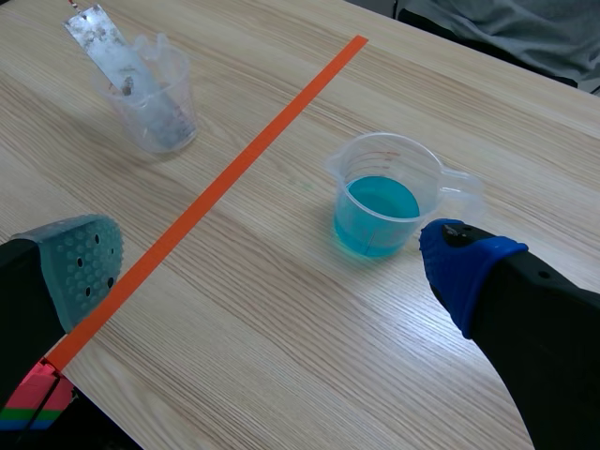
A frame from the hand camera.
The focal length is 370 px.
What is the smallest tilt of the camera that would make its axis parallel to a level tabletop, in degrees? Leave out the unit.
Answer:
62
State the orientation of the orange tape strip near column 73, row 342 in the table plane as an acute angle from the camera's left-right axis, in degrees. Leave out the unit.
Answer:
55
